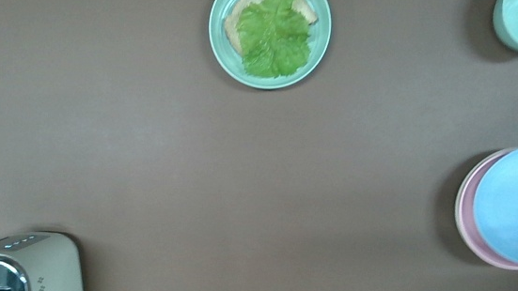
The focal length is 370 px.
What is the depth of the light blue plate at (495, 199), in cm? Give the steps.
True size: about 13.8 cm
Opposite edges: (495, 162), (495, 251)
Size in the image = 251 - 162 = 89 px
Distance from the camera = focal length * true size / size in the image = 370 * 13.8 / 89 = 57.4 cm
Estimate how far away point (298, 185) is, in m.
0.637
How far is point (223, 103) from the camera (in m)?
0.629
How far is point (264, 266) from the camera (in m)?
0.655
